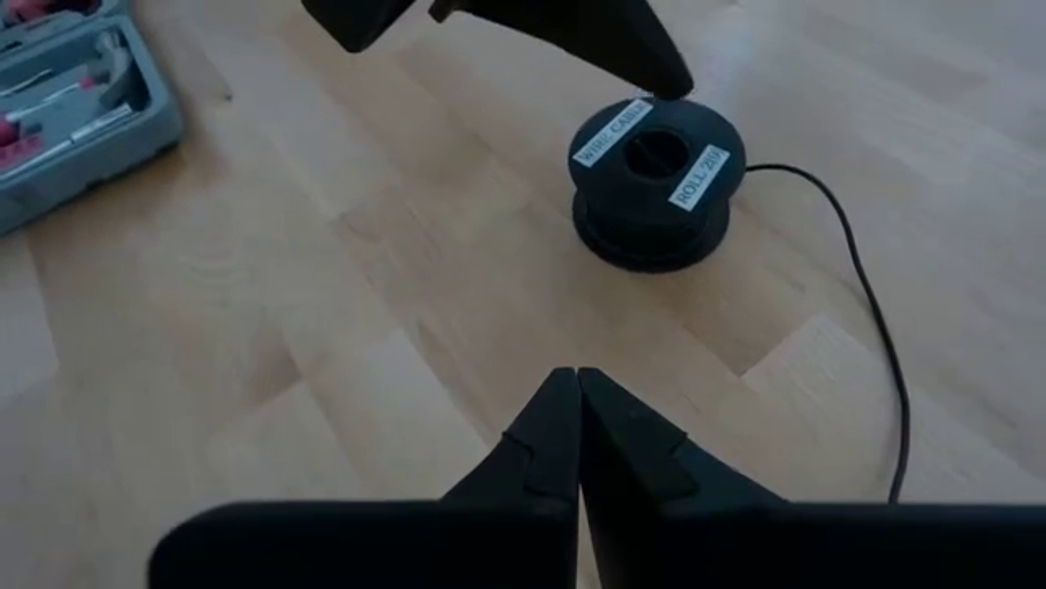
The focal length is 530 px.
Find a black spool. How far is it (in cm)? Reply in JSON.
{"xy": [659, 161], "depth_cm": 21.5}
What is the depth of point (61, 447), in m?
0.21
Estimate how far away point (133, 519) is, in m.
0.20
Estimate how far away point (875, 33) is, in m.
0.28
